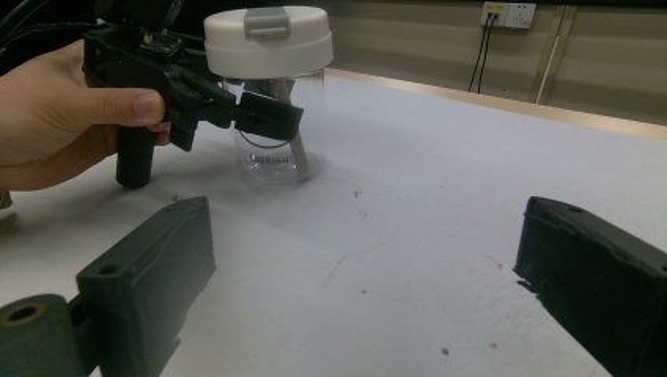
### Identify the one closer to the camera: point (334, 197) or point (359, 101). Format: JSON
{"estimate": "point (334, 197)"}

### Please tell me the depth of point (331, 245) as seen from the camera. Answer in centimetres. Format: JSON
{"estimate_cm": 20.5}

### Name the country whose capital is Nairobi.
Kenya

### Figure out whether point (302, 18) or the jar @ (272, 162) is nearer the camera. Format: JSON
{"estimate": "point (302, 18)"}

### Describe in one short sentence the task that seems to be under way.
Someone is using a hand-held gripper to grasp or move a clear container on the table.

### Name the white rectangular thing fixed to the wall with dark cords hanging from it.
An electrical outlet

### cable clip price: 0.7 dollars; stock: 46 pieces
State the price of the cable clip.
0.7 dollars

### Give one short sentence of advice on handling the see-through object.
Grip it gently but firmly around its smooth sides and keep it upright.

